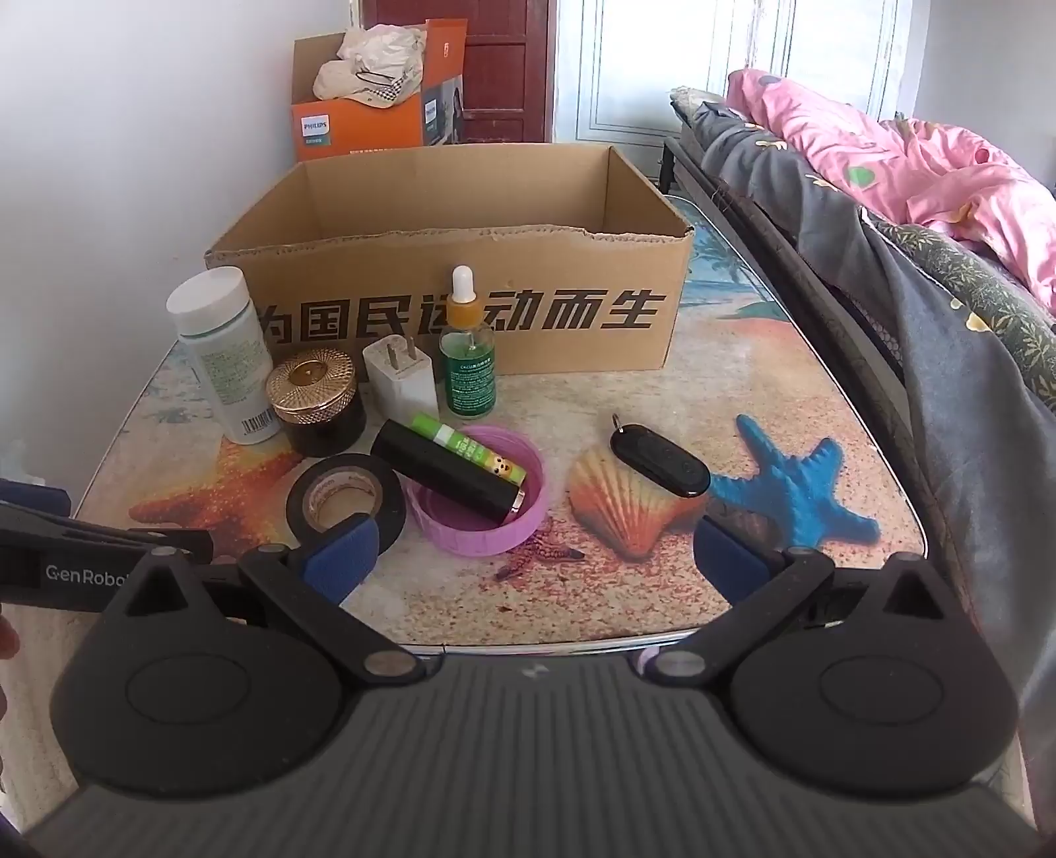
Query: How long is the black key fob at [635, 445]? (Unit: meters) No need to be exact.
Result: Around 0.07 meters, longest side.
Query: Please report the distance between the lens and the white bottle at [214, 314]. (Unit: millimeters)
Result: 227 millimeters or so.
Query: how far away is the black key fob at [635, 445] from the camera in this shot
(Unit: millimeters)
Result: 286 millimeters from the camera.
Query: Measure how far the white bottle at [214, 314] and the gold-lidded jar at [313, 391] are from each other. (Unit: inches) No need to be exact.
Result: Around 3 inches.
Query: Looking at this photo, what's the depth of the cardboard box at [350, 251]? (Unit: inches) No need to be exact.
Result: Maybe 10 inches.
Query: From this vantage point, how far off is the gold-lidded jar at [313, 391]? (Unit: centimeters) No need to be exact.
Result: It's roughly 27 centimeters from the lens.
